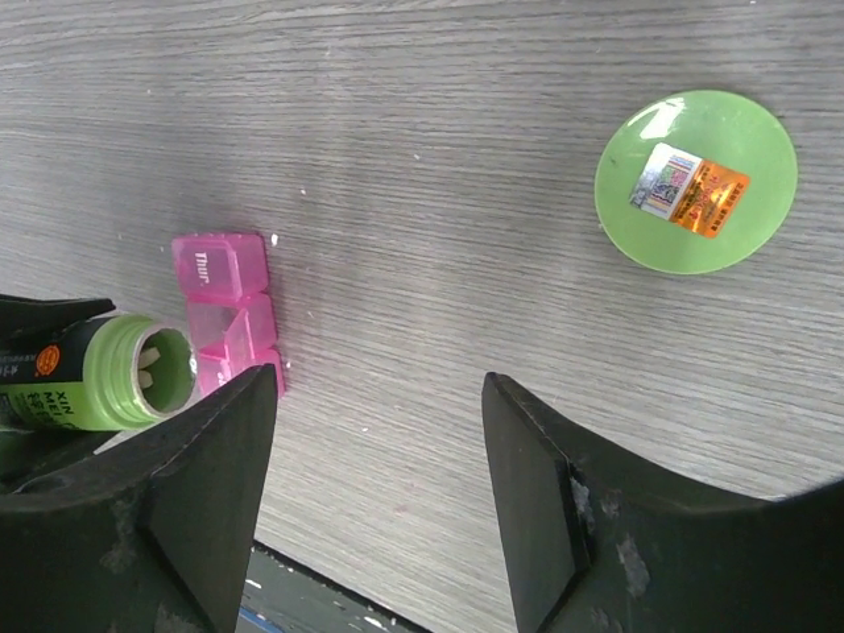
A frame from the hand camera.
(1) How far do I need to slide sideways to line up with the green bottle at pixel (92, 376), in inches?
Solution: left: 4.4 in
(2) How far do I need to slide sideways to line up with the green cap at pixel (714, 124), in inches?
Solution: right: 3.4 in
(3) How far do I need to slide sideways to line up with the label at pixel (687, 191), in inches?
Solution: right: 3.3 in
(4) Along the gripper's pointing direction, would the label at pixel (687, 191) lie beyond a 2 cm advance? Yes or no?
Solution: yes
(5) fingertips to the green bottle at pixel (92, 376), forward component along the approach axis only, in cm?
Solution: about 4.1 cm
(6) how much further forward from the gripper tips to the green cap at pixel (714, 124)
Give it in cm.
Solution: about 4.9 cm
